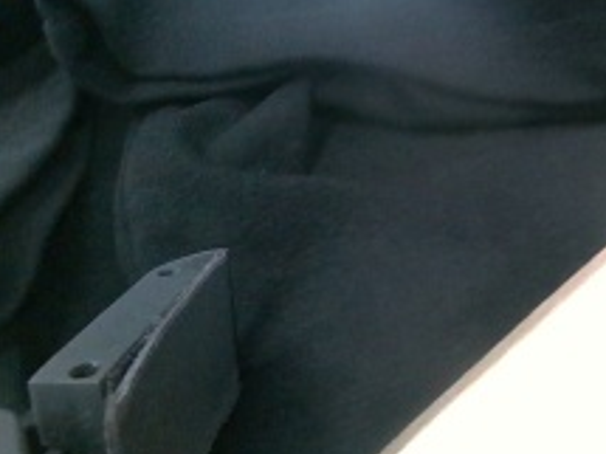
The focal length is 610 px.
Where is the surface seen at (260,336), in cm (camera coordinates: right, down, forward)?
(-0.6, 1.8, 10.1)

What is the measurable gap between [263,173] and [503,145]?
4.8cm

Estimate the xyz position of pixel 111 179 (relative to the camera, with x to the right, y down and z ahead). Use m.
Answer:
(-0.034, -0.009, 0.118)

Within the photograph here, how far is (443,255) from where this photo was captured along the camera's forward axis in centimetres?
10.9

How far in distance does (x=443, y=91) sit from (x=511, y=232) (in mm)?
34

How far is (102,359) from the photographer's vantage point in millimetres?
66

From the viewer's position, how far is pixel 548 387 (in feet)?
0.317

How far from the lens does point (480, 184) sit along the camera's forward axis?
4.55 inches

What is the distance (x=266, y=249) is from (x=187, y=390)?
1.35 inches

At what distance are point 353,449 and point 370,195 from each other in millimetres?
47

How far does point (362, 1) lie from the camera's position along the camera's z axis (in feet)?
0.421

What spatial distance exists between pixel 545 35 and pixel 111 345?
9.9cm

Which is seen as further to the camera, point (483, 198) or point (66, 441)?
point (483, 198)

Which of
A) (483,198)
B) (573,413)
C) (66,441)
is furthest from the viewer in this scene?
(483,198)

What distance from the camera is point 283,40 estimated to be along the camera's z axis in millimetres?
127

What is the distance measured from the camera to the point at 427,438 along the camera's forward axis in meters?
0.095

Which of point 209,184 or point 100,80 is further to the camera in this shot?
point 100,80

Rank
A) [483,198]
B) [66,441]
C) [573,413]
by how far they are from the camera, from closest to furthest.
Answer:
[66,441]
[573,413]
[483,198]

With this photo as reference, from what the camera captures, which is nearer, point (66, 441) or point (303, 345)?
point (66, 441)

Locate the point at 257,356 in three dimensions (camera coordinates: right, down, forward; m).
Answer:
(-0.007, 0.020, 0.097)

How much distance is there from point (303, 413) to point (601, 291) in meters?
0.058

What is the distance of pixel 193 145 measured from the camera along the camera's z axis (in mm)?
114

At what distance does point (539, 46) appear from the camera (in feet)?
0.390
